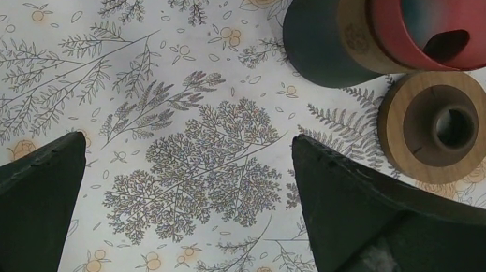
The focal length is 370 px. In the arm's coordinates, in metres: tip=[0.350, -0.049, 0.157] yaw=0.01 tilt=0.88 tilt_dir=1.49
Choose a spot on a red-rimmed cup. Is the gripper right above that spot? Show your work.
Red-rimmed cup: pixel (462, 24)
Spot straight below the gripper: (169, 119)
Error right in the image ≈ 0.159 m
Error up in the image ≈ 0.060 m
Image right, in the arm's axes = (cos(yaw), sin(yaw)) = (cos(0.01), sin(0.01)) = (1.000, 0.010)
Image up, in the arm's axes = (-sin(yaw), cos(yaw)) = (-0.010, 1.000)
Move = error right × image right + error up × image up = 0.159 × (1.000, 0.010) + 0.060 × (-0.010, 1.000) = (0.158, 0.062) m
Goal = tip + move = (0.350, -0.049) + (0.158, 0.062) = (0.508, 0.013) m
Distance to move = √(0.158² + 0.062²) = 0.170 m
Lined up (within 0.02 m)? 0.170 ≥ 0.02, so no
